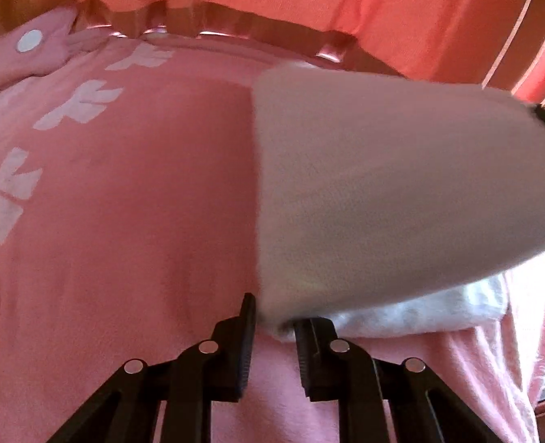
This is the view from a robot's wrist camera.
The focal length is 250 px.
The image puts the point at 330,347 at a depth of 73 millimetres.
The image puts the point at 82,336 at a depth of 102 millimetres.
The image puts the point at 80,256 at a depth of 126 millimetres.
